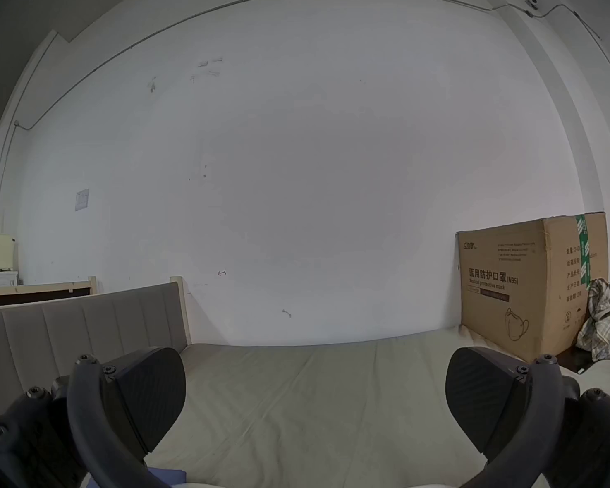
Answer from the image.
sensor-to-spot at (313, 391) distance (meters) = 0.68
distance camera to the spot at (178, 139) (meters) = 1.27
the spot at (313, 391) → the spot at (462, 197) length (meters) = 1.17
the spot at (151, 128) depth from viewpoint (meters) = 1.30
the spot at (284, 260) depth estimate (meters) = 1.17
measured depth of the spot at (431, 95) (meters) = 1.09
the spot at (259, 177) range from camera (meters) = 1.19
